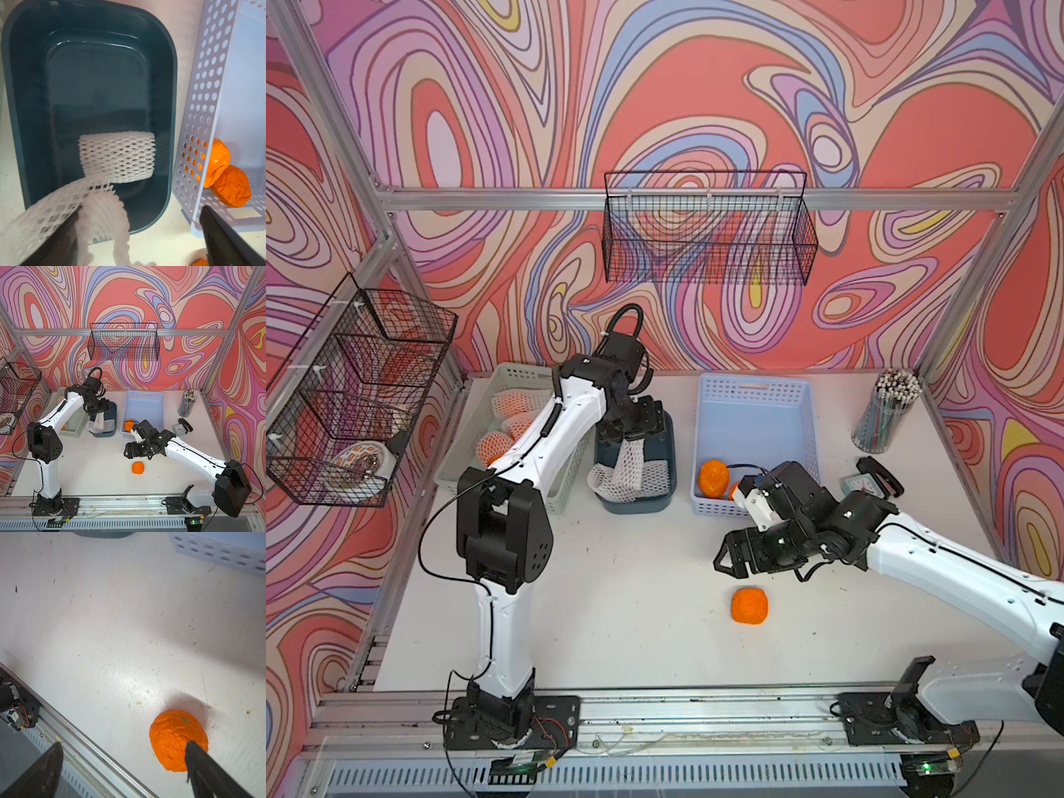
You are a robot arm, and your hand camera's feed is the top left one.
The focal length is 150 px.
> Tell me whether the hand should shift up or down, as the wrist camera sees it, to point at the dark teal bin at [162, 92]. Tell me briefly.
Up, in the image.
> Estimate how much forward motion is left before the fingertips come level with the dark teal bin at [162, 92]. Tell me briefly.
Something like 133 millimeters.
> Is the dark teal bin at [162, 92] left or right of the gripper, and by how much? Reply in plain English.
26 millimeters to the right to line up with the dark teal bin at [162, 92].
